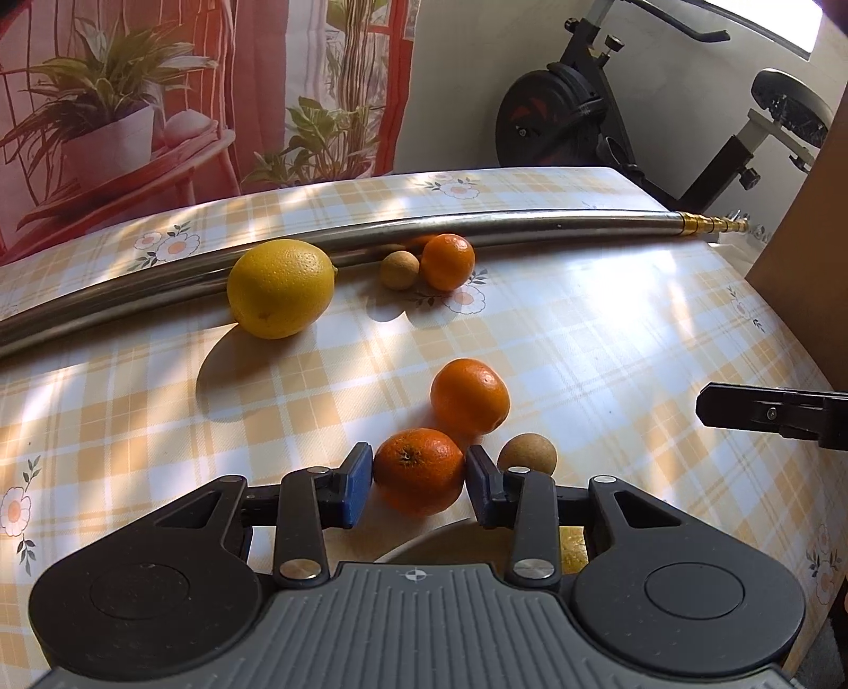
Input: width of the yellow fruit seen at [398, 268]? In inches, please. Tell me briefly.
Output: The yellow fruit seen at [398, 268] is roughly 0.9 inches across.
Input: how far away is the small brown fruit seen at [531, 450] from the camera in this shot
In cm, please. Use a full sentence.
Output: The small brown fruit seen at [531, 450] sits 16.8 centimeters from the camera.
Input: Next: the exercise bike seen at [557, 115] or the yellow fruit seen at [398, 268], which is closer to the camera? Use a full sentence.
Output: Between the exercise bike seen at [557, 115] and the yellow fruit seen at [398, 268], the one that comes first in depth is the yellow fruit.
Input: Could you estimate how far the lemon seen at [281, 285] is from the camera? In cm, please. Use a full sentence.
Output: The lemon seen at [281, 285] appears at a camera distance of 18.6 centimeters.
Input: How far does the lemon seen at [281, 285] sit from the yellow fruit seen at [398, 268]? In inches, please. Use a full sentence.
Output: The vector from the yellow fruit seen at [398, 268] to the lemon seen at [281, 285] has a length of 3.1 inches.
